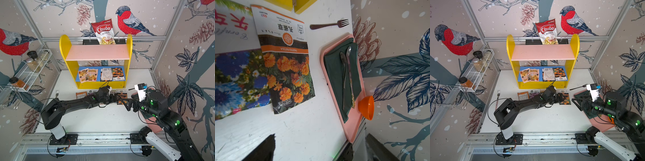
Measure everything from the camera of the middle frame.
Lateral shift needed to align the end effector with the marigold bag near (287,74), in cm? Tell me briefly.
It comes to 6.7cm left.
At what distance from the camera does the marigold bag near (287,74) appear, in cm? Tell me briefly.
19.6cm, roughly.
Where is the tray near (352,127) left-right relative to the gripper fingers, and how far, in cm? Tell me briefly.
About 14.2cm right.
How far should I advance the hand so its fingertips are level with the tray near (352,127), in cm? Tell me briefly.
23.8cm or so.
